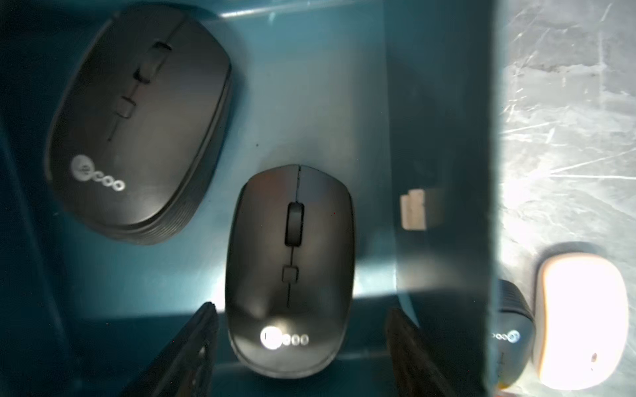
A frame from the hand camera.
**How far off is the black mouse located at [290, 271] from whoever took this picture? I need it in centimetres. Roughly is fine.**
It's about 9 cm away.

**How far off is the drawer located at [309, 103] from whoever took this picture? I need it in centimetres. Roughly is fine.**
It's about 11 cm away.

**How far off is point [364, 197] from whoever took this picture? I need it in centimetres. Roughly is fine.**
It's about 12 cm away.

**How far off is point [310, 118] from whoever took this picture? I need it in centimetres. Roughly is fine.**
It's about 11 cm away.

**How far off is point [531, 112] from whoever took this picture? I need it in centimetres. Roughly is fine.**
It's about 17 cm away.

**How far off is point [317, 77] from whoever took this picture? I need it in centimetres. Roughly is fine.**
It's about 11 cm away.

